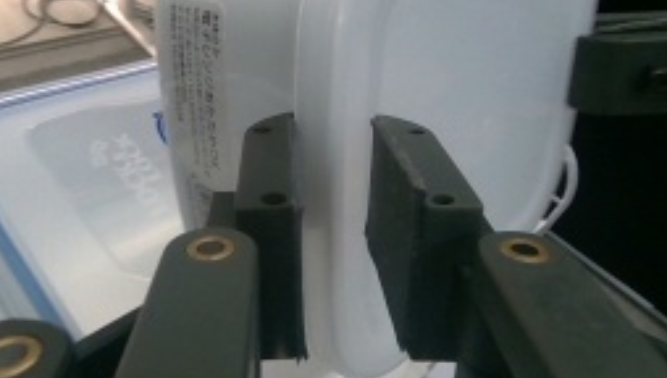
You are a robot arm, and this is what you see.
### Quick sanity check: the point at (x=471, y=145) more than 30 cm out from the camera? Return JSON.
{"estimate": false}

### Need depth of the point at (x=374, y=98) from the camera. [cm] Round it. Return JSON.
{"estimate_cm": 13}

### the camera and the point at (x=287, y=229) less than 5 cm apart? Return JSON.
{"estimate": false}

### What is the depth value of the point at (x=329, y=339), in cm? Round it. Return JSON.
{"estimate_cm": 15}

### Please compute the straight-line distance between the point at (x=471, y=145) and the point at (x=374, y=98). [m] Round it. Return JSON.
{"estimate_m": 0.07}

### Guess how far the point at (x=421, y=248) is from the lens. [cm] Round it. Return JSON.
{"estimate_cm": 9}

